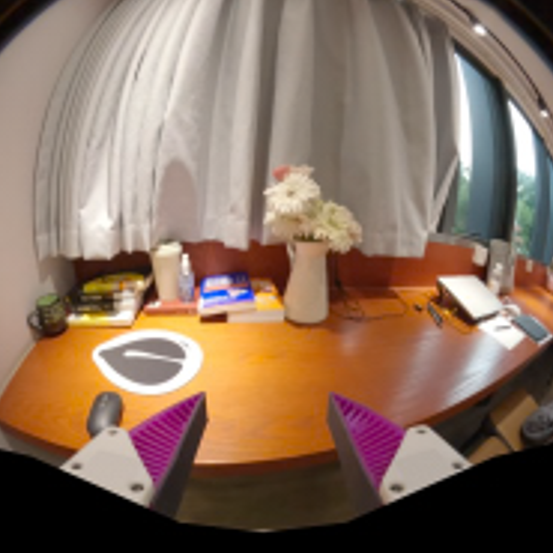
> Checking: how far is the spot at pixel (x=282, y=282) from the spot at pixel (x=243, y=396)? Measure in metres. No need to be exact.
About 0.44m.
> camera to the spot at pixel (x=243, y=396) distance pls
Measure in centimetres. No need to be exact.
Estimated at 37cm.
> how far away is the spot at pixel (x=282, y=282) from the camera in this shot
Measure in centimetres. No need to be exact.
Somewhere near 77cm.
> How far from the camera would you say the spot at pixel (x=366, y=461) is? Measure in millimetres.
About 78mm.
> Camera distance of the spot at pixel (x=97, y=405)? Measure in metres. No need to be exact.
I'd estimate 0.26m.
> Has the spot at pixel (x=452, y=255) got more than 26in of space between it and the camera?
yes
